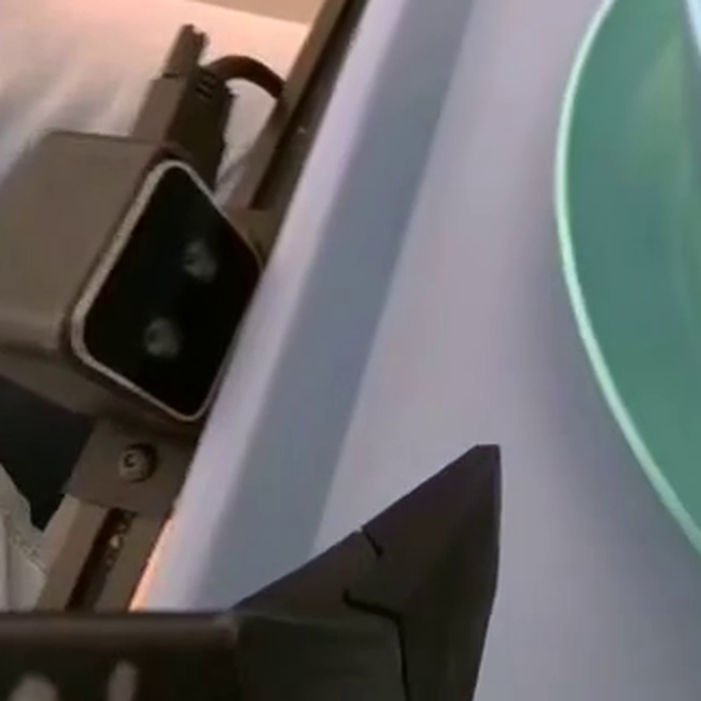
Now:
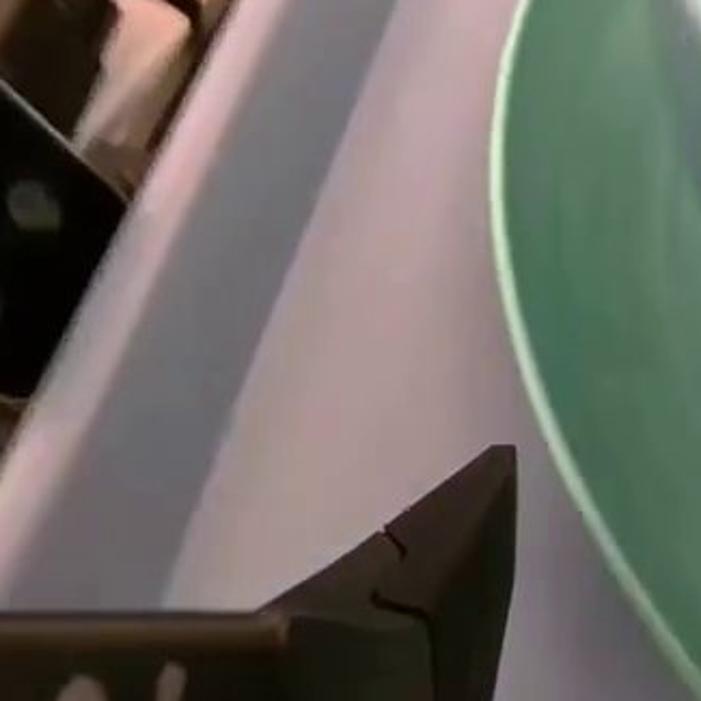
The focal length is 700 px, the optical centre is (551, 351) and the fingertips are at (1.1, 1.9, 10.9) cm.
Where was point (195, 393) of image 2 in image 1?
[326, 400]
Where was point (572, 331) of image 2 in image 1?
[633, 335]
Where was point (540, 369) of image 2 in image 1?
[602, 353]
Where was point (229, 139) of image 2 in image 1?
[342, 193]
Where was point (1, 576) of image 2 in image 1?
[200, 557]
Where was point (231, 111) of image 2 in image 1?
[343, 174]
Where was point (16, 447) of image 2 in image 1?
[200, 452]
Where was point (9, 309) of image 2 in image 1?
[185, 341]
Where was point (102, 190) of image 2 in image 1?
[243, 244]
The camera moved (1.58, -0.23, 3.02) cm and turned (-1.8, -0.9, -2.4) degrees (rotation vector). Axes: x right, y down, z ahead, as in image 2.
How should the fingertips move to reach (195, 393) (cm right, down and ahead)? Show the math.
Match in image 1: (326, 400)
Lens distortion: small
With the camera's turn undone = (326, 400) rotated by (1.8, 0.9, 2.4) degrees = (337, 369)
Shift in x = 337 - 195 = 142 px
Pixels from centre = 337 - 551 = -214 px
Depth = (focal length * move right - pixels from centre * move ahead) / shift = (700 * 1.58 - (-214) * 3.02) / 142 = (1106 - (-646.28)) / 142 = 1752.28 / 142 = 12.3 cm
Right of the camera = (x - centre x) * depth / focal length = (195 - 551) * 12.3 / 700 = -6.3 cm
Down from the camera = (y - centre y) * depth / focal length = (393 - 351) * 12.3 / 700 = 0.7 cm
From the fingertips = (right, down, depth) - fingertips = (-6.3, 0.7, 12.3) - (1.1, 1.9, 10.9) = (-7.4, -1.2, 1.4) cm
Between the fingers? no
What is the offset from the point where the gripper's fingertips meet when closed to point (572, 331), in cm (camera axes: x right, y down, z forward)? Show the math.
Match in image 1: (633, 335)
Lens distortion: small
With the camera's turn undone = (633, 335) rotated by (1.8, 0.9, 2.4) degrees = (645, 317)
Shift in x = 645 - 572 = 73 px
Pixels from centre = 645 - 551 = 94 px
Depth = (focal length * move right - pixels from centre * move ahead) / shift = (700 * 1.58 - 94 * 3.02) / 73 = (1106 - 283.88) / 73 = 822.12 / 73 = 11.3 cm
Right of the camera = (x - centre x) * depth / focal length = (572 - 551) * 11.3 / 700 = 0.3 cm
Down from the camera = (y - centre y) * depth / focal length = (331 - 351) * 11.3 / 700 = -0.3 cm
From the fingertips = (right, down, depth) - fingertips = (0.3, -0.3, 11.3) - (1.1, 1.9, 10.9) = (-0.8, -2.2, 0.4) cm
Between the fingers? no
